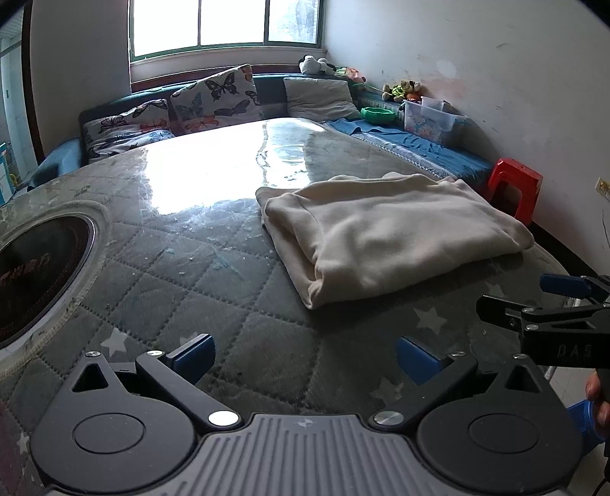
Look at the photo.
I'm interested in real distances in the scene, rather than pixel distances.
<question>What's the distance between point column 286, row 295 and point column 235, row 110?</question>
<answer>Straight line: 1959 millimeters.</answer>
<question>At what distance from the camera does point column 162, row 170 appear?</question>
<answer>Roughly 383 millimeters.</answer>
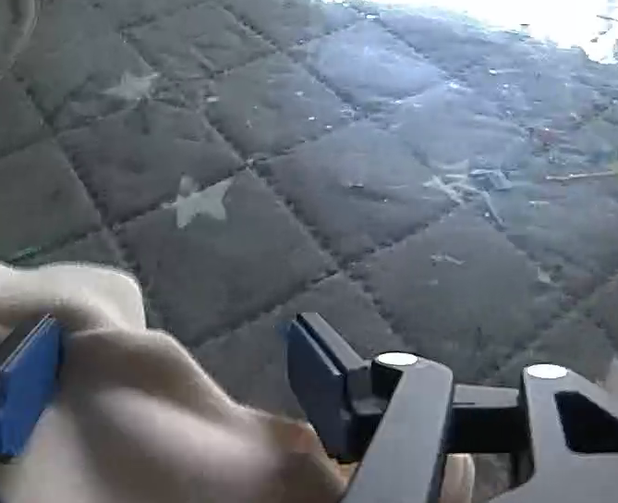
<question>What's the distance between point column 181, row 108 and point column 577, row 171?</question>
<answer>Straight line: 153 millimeters.</answer>
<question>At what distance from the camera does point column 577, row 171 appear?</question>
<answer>Roughly 245 millimeters.</answer>
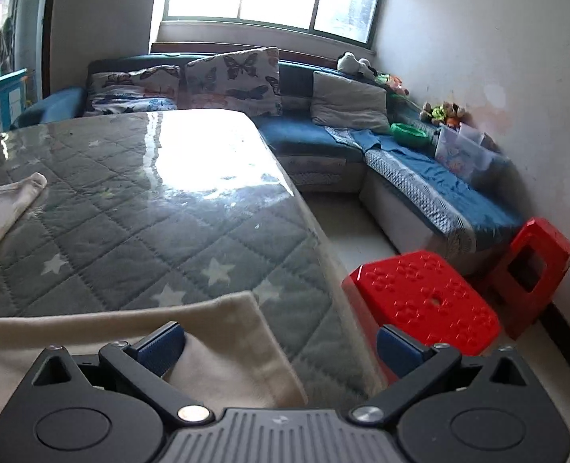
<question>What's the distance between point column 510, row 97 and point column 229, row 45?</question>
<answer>Straight line: 2065 millimeters.</answer>
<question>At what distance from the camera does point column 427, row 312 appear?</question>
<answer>Roughly 476 millimeters.</answer>
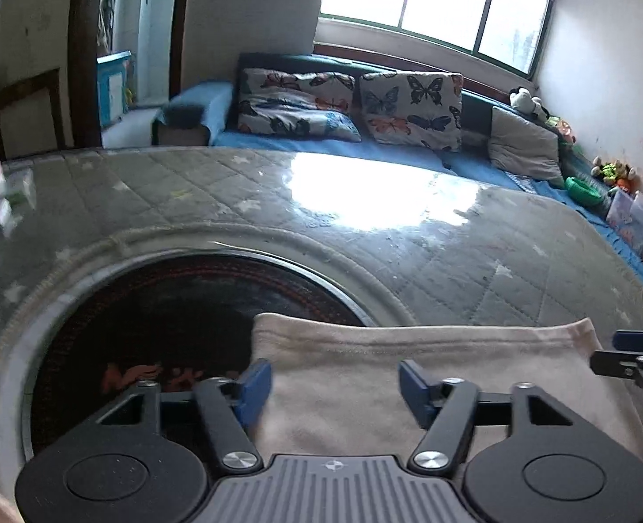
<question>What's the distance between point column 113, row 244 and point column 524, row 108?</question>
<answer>Straight line: 2500 millimeters.</answer>
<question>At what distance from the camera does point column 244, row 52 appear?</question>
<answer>Roughly 1594 millimeters.</answer>
